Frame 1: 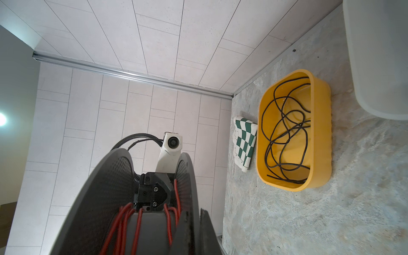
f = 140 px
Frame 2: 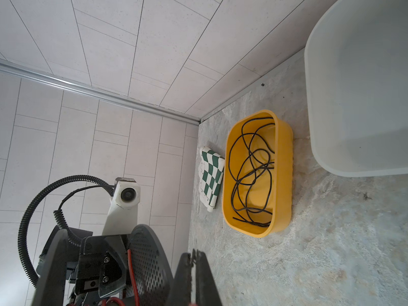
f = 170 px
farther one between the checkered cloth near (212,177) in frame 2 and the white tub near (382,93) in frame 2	checkered cloth
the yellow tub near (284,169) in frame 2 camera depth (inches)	13
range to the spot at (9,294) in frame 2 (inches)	20
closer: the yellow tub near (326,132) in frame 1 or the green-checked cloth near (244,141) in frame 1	yellow tub
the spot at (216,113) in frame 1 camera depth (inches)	32
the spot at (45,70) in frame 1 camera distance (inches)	26
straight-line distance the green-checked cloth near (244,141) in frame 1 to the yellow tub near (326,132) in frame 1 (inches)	12
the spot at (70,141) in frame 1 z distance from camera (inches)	27
